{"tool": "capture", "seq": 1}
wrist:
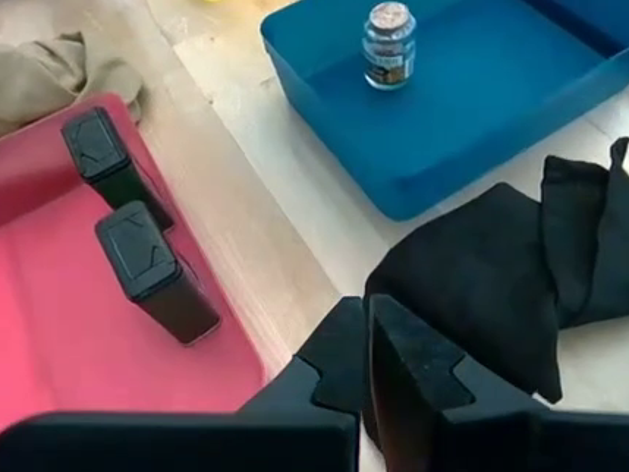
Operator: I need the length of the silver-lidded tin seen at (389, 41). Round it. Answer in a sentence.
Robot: I'd put the silver-lidded tin seen at (389, 41) at 0.07 m.
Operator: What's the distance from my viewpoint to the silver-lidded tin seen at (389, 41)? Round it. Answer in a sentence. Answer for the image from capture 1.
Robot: The camera is 0.36 m from the silver-lidded tin seen at (389, 41).
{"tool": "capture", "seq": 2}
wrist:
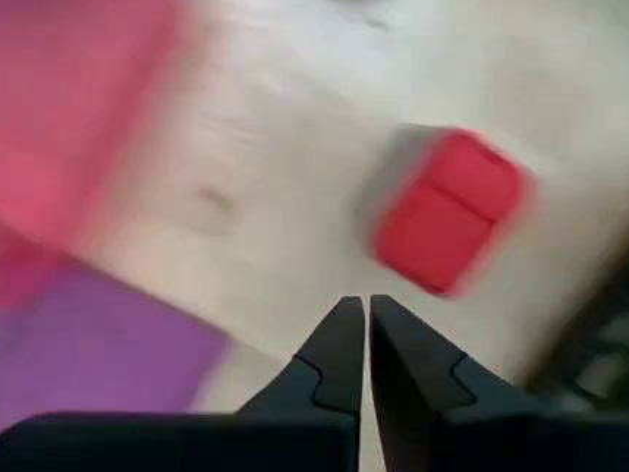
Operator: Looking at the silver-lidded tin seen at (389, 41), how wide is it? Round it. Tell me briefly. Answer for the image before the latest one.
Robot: Probably around 0.04 m.
